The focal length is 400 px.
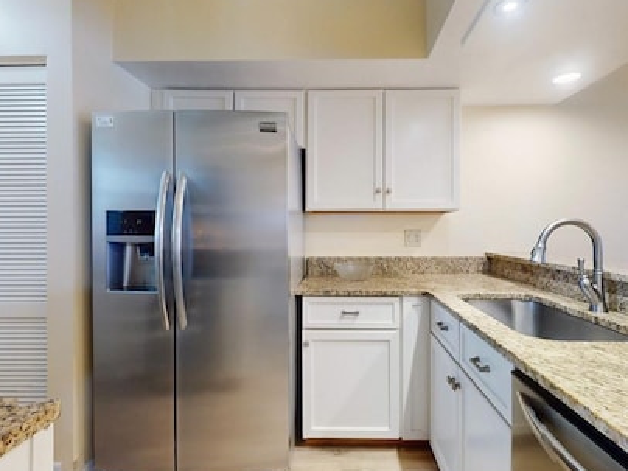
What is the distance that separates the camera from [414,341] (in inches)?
83.3

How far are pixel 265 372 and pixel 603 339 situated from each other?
1.37 metres

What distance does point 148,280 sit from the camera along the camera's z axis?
1.92 m

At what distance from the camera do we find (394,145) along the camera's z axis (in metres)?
2.48

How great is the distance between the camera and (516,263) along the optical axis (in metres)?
2.34

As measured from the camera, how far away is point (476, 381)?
1335mm

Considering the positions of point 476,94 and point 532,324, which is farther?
point 476,94

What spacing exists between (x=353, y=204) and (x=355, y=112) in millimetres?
575

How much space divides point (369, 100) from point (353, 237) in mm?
921

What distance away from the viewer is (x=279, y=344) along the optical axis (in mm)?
1885

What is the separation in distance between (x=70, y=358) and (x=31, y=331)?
25cm

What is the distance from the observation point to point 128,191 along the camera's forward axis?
1876 mm

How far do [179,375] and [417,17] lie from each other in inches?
83.1

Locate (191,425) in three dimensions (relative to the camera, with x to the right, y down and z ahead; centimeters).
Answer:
(-55, 87, 188)

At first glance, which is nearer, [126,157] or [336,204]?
[126,157]

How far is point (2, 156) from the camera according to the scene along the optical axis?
1921 millimetres

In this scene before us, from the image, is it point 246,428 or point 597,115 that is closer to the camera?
point 246,428

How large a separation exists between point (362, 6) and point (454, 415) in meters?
1.99

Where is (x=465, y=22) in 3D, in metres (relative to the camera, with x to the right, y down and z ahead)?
(0.66, -0.92, 1.69)

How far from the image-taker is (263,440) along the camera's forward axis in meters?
1.88

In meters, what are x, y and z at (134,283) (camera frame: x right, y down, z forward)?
(-0.83, 0.22, 1.92)
